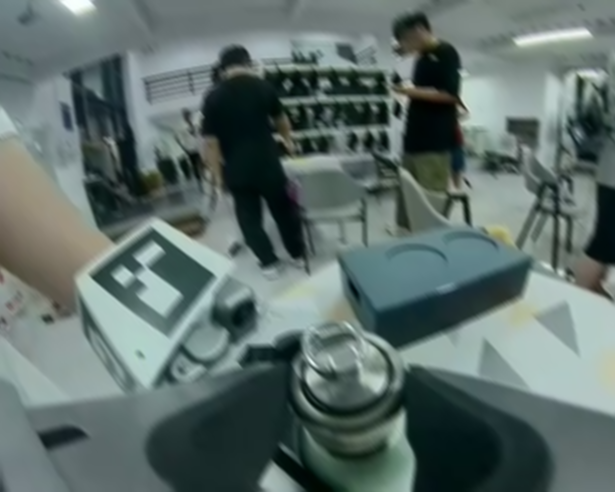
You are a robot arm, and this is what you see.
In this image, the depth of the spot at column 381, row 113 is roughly 3.18m.
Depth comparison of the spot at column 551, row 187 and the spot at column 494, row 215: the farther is the spot at column 494, row 215.
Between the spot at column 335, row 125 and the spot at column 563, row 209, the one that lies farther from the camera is the spot at column 335, row 125.
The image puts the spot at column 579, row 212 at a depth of 1.07m.
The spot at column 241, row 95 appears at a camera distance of 1.43m.
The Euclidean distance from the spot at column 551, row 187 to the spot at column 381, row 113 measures 2.63m.
